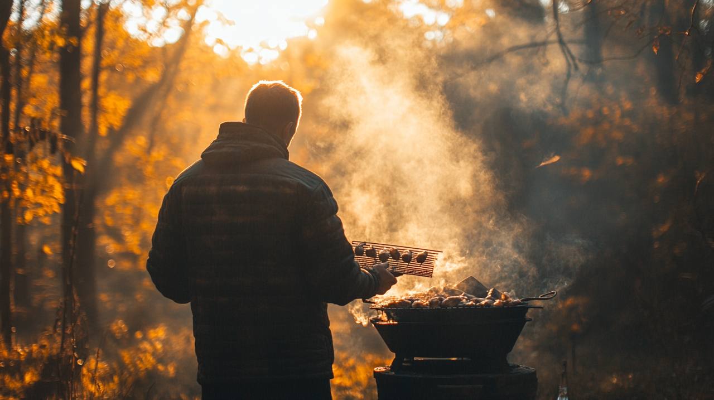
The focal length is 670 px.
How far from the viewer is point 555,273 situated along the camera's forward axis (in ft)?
28.8

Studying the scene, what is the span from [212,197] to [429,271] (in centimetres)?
208

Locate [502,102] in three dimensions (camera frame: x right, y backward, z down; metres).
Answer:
(2.28, -10.47, -1.52)

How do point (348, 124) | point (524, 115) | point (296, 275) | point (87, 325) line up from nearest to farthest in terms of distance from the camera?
point (296, 275)
point (87, 325)
point (524, 115)
point (348, 124)

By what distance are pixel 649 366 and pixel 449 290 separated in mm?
4033

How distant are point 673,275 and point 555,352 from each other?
176 centimetres

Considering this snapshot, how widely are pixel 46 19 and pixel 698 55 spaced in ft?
33.0

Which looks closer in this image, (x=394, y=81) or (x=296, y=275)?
(x=296, y=275)

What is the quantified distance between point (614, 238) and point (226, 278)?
7.35 meters

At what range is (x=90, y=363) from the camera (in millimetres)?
8289

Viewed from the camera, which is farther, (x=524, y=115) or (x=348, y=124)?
(x=348, y=124)

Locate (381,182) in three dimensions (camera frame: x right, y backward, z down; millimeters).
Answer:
(395, -10625, -284)

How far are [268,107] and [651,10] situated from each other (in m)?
8.93

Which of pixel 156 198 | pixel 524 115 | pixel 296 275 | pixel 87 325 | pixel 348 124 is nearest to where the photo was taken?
pixel 296 275

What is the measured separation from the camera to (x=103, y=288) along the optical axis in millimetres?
24547

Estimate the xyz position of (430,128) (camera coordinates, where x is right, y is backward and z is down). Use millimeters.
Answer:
(1174, -10617, -1143)

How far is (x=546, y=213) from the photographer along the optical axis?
949 cm

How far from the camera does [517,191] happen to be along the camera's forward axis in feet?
31.7

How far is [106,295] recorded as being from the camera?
22594 millimetres

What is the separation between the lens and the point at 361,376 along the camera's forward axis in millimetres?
8344

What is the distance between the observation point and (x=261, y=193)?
9.46 feet

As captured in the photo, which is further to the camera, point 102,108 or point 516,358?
point 102,108

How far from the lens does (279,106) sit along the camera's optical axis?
3.13m
